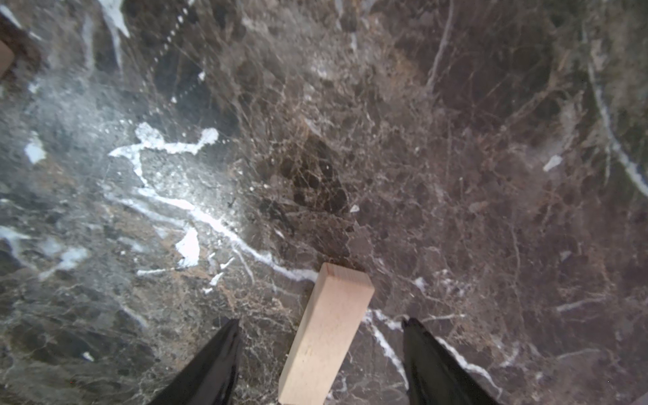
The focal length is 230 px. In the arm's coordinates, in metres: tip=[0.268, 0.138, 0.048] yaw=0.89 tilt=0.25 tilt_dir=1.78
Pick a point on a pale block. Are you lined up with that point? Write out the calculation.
Pale block: pixel (343, 291)
Going straight down, the gripper lands at: (314, 285)
Error right in the image ~ 0.014 m
Error up in the image ~ -0.001 m
Image right, in the arm's axes = (cos(yaw), sin(yaw)) = (cos(0.89), sin(0.89)) = (0.629, 0.777)
Image up, in the arm's axes = (-sin(yaw), cos(yaw)) = (-0.777, 0.629)
Move = error right * image right + error up * image up = 0.014 * (0.629, 0.777) + (-0.001) * (-0.777, 0.629) = (0.010, 0.010) m
Target = tip + move = (0.268, 0.138) + (0.010, 0.010) = (0.278, 0.148) m
Length of the move = sqrt(0.010**2 + 0.010**2) = 0.014 m
Lined up (within 0.02 m)? 0.014 < 0.02, so yes
